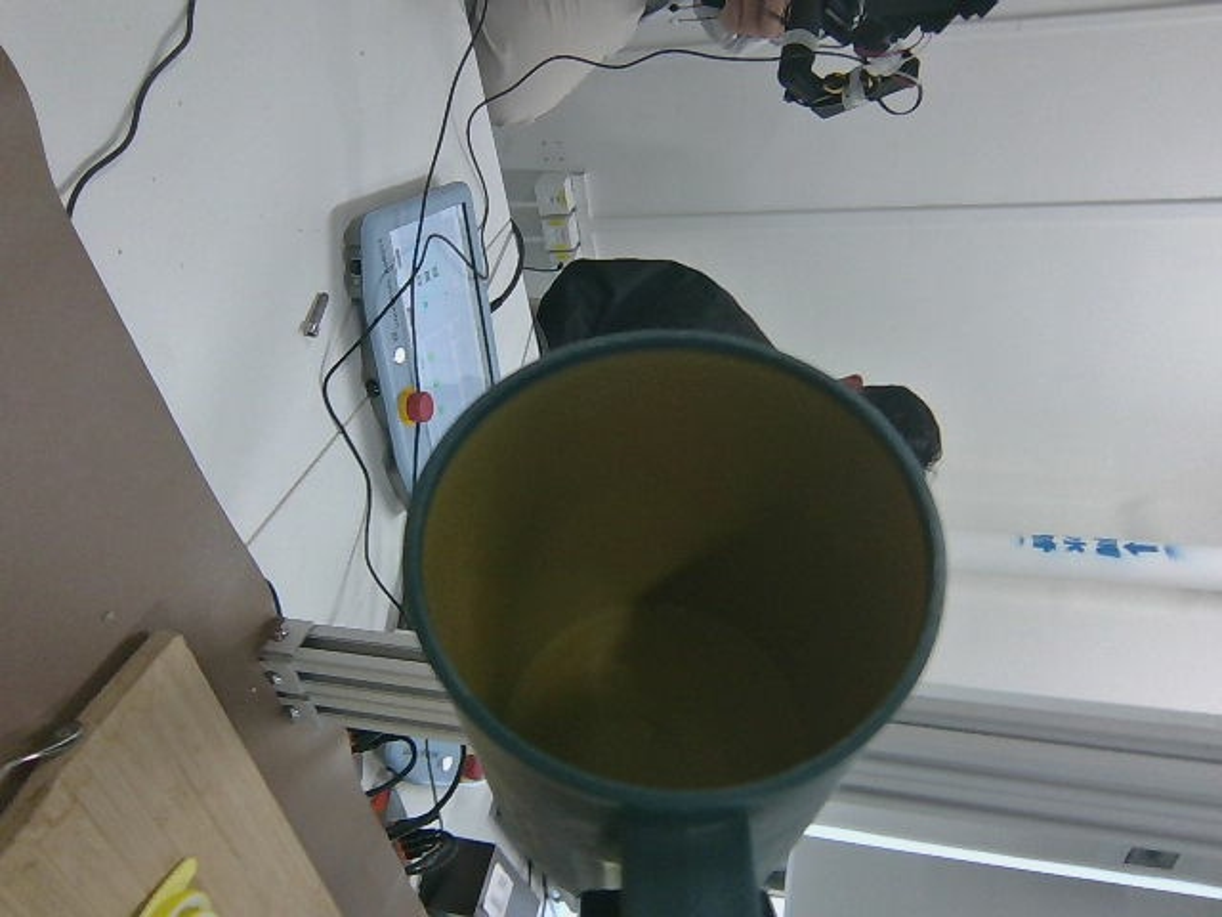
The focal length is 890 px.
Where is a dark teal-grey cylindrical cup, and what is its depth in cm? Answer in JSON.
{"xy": [673, 554], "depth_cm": 17.6}
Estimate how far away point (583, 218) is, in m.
2.45
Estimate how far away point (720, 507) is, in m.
0.16
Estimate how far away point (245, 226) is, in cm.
65.6
